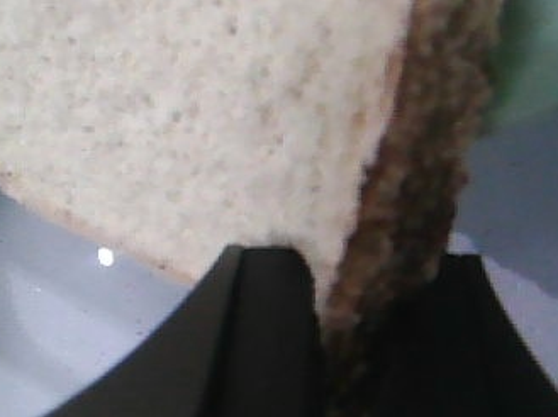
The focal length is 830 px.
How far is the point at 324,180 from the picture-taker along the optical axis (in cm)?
10.3

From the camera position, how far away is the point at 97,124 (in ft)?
0.453

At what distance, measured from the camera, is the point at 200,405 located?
0.081m

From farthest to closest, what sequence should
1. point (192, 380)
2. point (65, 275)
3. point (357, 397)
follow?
point (65, 275) > point (357, 397) > point (192, 380)

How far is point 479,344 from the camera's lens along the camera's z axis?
0.301 feet

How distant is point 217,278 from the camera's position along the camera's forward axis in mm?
103

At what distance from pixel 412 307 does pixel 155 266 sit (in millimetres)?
53

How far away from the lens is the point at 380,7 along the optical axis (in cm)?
9.1

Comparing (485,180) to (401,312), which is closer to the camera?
(401,312)

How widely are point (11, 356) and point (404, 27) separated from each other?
8.73 inches

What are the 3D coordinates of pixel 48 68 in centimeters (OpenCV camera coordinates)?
(-3.8, -2.4, 14.2)

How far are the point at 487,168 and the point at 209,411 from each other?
0.072m

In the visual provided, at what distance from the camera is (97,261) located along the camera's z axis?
0.734 feet

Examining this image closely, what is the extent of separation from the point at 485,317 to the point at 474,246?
0.048 m

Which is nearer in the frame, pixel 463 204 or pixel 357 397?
pixel 357 397

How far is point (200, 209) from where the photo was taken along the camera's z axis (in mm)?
125

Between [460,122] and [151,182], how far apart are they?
0.186ft

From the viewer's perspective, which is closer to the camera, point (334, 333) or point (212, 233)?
point (334, 333)

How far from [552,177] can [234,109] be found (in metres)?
0.052

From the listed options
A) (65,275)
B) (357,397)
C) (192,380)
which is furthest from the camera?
(65,275)

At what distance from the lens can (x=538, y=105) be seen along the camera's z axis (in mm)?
118

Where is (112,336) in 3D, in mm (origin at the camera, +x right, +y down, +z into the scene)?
(-44, 33, 232)

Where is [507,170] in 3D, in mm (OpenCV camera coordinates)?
(37, -6, 133)
